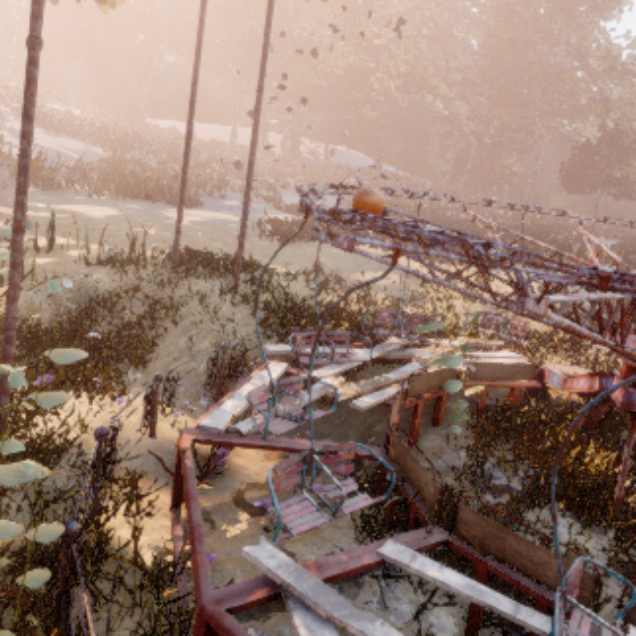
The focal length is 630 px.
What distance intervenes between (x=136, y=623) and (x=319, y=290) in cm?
1218

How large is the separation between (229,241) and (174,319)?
31.8 ft

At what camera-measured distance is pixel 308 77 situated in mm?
59723

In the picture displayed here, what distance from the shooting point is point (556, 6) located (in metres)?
54.9

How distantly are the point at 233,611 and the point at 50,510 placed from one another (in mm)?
4056

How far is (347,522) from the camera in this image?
8.60 meters

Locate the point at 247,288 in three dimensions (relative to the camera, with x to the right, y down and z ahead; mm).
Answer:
(-1744, -885, 16440)

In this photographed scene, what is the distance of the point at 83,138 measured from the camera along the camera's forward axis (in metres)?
43.9

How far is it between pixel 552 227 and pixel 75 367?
141 ft

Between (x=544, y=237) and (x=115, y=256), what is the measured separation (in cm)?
2889

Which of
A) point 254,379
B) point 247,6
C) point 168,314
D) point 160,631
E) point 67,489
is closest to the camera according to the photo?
point 160,631

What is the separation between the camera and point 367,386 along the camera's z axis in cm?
1088

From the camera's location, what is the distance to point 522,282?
4.21 metres

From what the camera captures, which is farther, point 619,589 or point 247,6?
point 247,6

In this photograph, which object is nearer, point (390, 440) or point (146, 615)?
point (146, 615)

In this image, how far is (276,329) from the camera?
13.9 metres

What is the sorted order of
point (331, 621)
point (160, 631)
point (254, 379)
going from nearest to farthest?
point (331, 621)
point (160, 631)
point (254, 379)

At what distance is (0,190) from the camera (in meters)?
26.3

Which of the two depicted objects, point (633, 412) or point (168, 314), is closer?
point (633, 412)

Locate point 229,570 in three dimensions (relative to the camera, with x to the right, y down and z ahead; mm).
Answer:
(-951, 2771, 7811)

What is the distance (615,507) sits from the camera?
8.88 m

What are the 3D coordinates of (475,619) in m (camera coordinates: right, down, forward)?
(1.66, 3.02, 6.87)

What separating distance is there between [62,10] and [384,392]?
61870mm
